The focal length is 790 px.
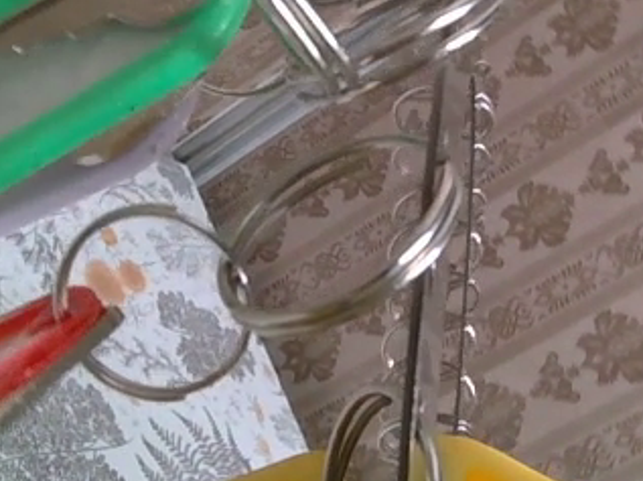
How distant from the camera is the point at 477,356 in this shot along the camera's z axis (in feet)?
2.483

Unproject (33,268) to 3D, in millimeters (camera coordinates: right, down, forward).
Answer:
(-198, 19, 556)

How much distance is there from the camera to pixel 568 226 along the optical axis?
2.421 ft

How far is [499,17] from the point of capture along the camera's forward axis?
0.795 metres

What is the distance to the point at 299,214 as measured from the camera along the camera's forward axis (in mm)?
864

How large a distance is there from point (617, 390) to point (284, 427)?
302 millimetres

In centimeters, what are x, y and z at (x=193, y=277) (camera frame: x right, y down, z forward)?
(-11.7, 3.3, 74.1)

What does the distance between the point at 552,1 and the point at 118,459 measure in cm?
58.4

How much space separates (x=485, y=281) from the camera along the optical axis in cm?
76.4

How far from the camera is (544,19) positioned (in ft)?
2.543

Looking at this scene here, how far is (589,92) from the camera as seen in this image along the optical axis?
747 millimetres

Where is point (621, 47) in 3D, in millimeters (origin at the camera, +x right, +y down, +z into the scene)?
(290, -186, 740)

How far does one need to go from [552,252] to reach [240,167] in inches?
14.40

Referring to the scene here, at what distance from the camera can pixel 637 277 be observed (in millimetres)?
706

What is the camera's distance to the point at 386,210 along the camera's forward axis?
820 mm

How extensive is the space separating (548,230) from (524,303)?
0.241 ft

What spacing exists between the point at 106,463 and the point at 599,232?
47.1cm

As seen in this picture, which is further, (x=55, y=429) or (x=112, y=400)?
(x=112, y=400)

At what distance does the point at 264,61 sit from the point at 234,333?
0.945 feet
